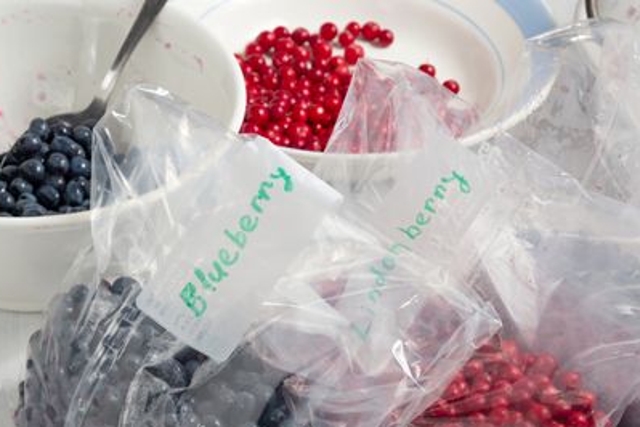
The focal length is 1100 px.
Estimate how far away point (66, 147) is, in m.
0.834
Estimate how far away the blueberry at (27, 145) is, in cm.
84.2
